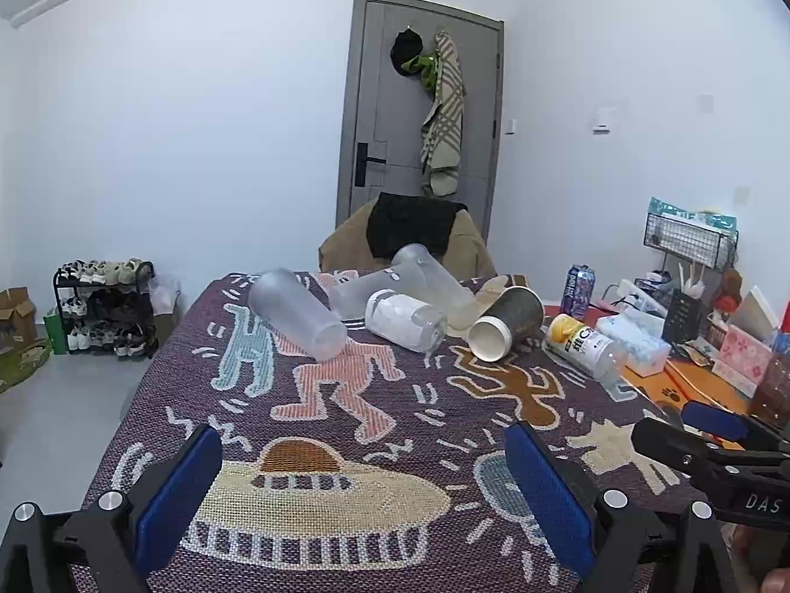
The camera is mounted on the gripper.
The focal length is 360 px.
Question: In the image, to move the frosted plastic cup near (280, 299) to the patterned cloth near (363, 538), is the direction down or up?
a: down
b: up
Answer: a

Question: Is the frosted plastic cup at a larger or smaller distance from the camera than the patterned cloth near (363, 538)? Choose farther or closer.
a: closer
b: farther
Answer: b

Question: Does the frosted plastic cup have a width above 0.1 m?
a: No
b: Yes
Answer: a

